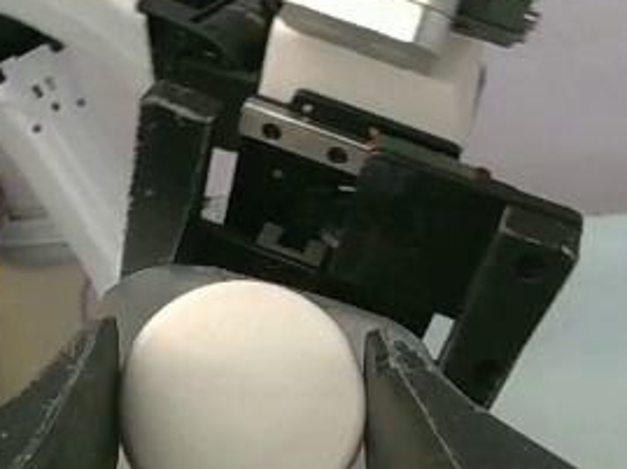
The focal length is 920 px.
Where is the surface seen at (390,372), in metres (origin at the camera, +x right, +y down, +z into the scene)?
(0.010, 0.018, 0.119)

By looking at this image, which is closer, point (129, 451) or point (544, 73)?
point (129, 451)

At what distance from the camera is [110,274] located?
56.8 cm

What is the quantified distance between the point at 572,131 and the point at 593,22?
0.115 m

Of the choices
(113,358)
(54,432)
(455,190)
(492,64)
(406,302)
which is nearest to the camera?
(54,432)

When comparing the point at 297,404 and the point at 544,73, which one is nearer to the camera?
the point at 297,404

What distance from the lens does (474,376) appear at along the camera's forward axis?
257 mm

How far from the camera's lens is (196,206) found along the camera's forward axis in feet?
0.879

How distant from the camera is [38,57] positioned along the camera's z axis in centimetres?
54.7

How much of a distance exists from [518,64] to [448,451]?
0.786m

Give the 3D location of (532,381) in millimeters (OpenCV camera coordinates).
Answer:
(171, 115, 727)

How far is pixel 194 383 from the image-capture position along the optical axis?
137 millimetres

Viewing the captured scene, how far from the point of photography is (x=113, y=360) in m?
0.128

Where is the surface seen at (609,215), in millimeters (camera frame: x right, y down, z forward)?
(276, -17, 872)

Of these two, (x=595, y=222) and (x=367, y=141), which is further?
(x=595, y=222)

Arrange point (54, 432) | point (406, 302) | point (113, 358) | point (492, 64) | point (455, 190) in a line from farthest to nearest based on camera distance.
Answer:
point (492, 64)
point (406, 302)
point (455, 190)
point (113, 358)
point (54, 432)

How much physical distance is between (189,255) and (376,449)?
0.550 feet

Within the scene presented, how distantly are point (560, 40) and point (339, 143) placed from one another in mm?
619

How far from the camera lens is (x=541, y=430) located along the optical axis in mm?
690

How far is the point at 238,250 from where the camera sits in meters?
0.287

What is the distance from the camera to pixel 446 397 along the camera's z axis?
0.107 metres

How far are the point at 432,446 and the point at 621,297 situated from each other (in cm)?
73.6

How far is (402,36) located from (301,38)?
0.044 meters
